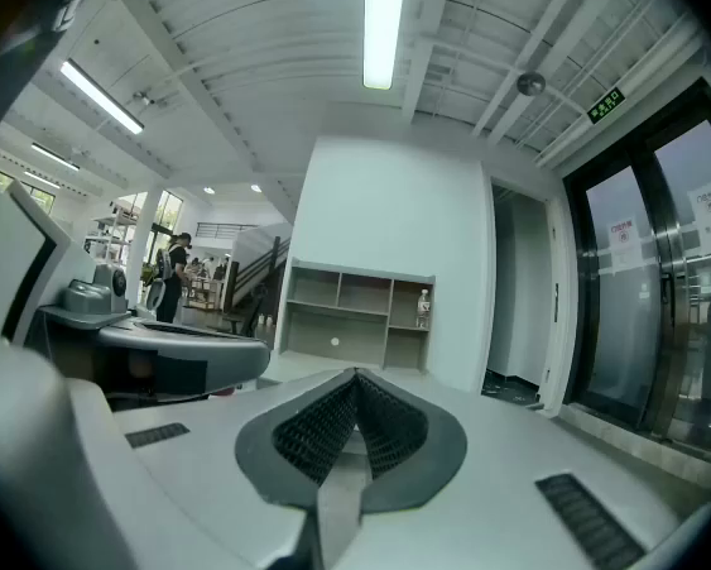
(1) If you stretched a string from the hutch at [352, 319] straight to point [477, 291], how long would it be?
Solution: Around 34.9 inches.
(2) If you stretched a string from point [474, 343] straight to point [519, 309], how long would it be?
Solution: Around 51.4 inches.
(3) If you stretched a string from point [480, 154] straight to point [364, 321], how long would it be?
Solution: Around 68.7 inches.
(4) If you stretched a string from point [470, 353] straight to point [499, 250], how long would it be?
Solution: Around 75.1 inches.
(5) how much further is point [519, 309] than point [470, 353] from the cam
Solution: Around 26.2 inches.
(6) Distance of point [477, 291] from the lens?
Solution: Around 46.6 inches.
